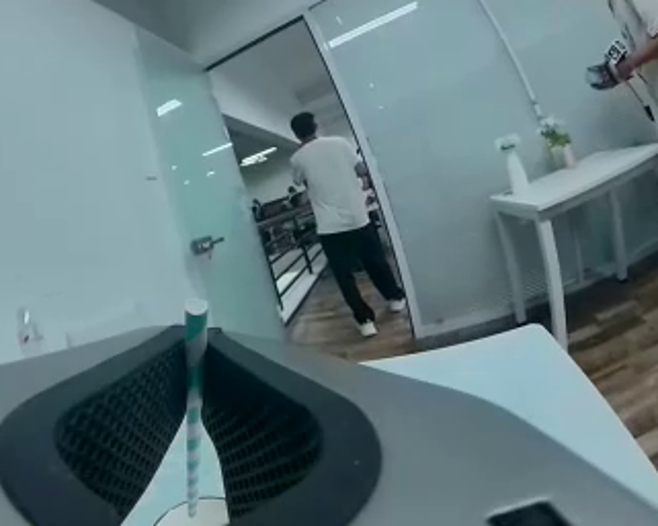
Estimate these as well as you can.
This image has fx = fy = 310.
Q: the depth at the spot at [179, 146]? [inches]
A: The camera is 55.6 in from the spot at [179, 146].
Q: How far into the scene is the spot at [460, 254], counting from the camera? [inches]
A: Looks like 80.9 in.
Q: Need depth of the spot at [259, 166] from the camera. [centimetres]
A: The spot at [259, 166] sits about 391.5 cm away.
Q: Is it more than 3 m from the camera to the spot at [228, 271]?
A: No.
